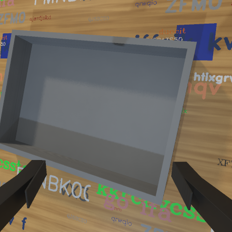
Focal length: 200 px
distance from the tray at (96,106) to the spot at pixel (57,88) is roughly 6 centimetres
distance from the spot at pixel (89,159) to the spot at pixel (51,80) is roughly 12 centimetres
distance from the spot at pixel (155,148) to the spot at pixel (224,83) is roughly 9 centimetres
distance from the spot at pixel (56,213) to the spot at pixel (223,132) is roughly 22 centimetres
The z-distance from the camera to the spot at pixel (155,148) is 22 centimetres.
